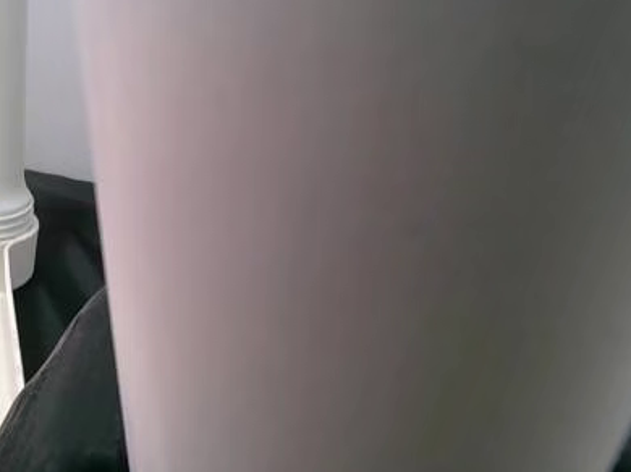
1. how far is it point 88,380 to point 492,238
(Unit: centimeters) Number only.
4
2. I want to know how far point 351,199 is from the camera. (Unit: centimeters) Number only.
5
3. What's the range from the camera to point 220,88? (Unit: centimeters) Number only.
5
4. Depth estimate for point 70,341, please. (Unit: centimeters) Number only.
7
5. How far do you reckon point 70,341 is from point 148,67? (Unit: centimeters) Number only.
4
